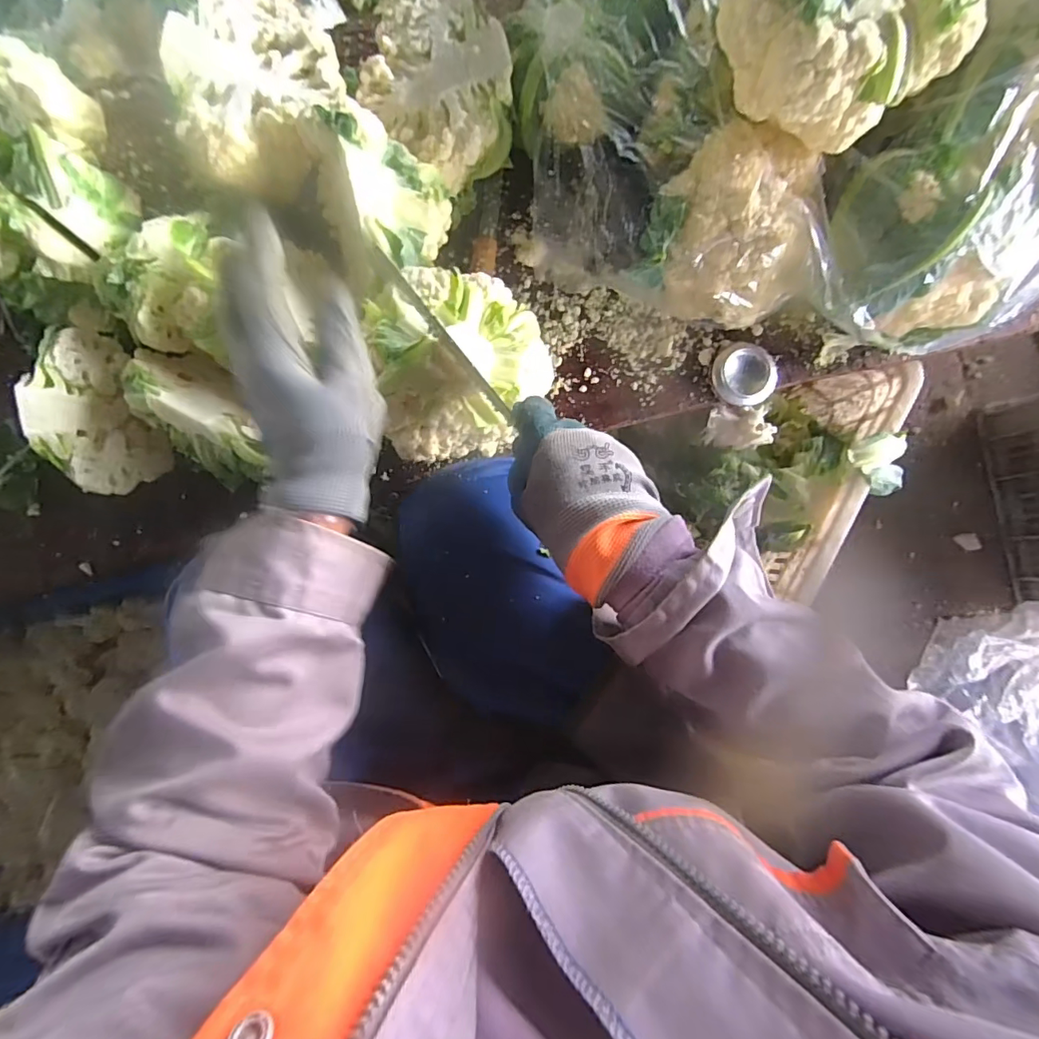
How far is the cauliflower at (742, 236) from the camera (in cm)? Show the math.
Endpoints: (741, 117), (741, 328)
Actual size: about 18.9 cm
Size in the image = 328 - 117 = 211 px
Focal length: about 500 px
Distance from the camera = focal length * actual size / size in the image = 500 * 18.9 / 211 = 44.8 cm
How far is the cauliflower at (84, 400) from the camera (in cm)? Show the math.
Endpoints: (48, 331), (126, 495)
Actual size: about 16.4 cm
Size in the image = sqrt((126 - 48)^2 + (495 - 331)^2) = 182 px
Distance from the camera = focal length * actual size / size in the image = 500 * 16.4 / 182 = 45.1 cm
